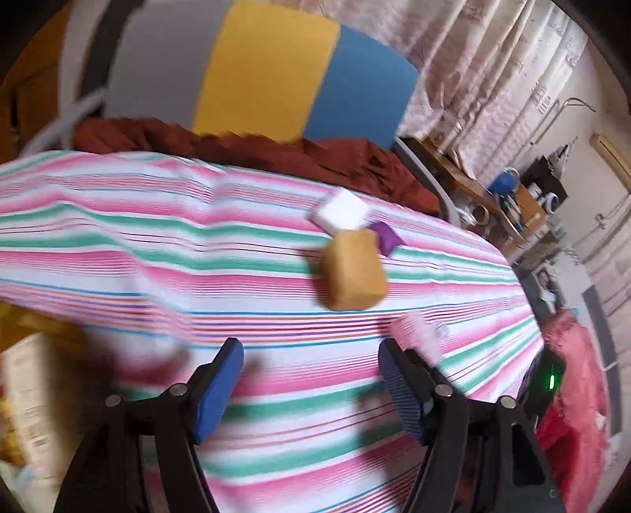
(1) From the camera, how far is the spot at pixel [370, 154], in m? Roughly is fine.
Solution: about 0.52 metres
(2) Quick one: depth of the spot at pixel [237, 385], in m? Roughly is fine.
Solution: about 0.16 metres
(3) Let me know the depth of the spot at pixel [396, 195]. Answer in m. Roughly is fine.
Solution: about 0.61 metres
(4) I'm checking: the spot at pixel [203, 201] further than 0.2 metres from the camera?
Solution: yes
(5) Find the depth of the spot at pixel [250, 236]. Answer in m. Roughly is fine.
Solution: about 0.25 metres
(6) How far from the camera would you say the spot at pixel [401, 296] is, in m? Roughly is fine.
Solution: about 0.30 metres
